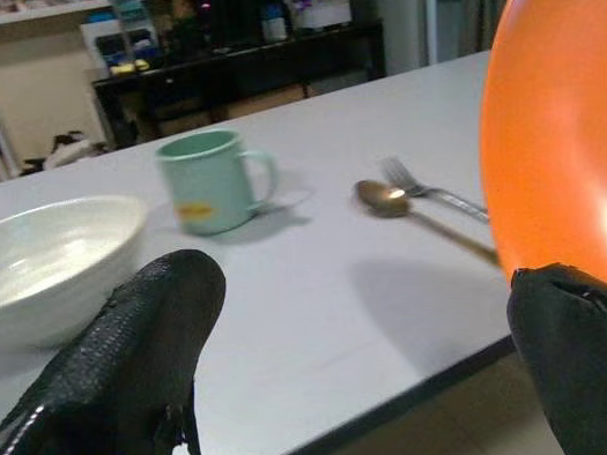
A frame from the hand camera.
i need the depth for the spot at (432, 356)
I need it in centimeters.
I'd say 25.9 centimeters.
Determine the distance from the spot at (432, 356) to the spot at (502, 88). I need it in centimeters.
14.5 centimeters
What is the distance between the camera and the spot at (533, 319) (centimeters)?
Roughly 8.8 centimeters from the viewpoint.
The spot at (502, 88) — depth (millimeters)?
211 millimeters from the camera.
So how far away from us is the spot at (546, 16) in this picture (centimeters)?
Looks like 19.8 centimeters.
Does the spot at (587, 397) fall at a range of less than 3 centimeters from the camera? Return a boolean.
False
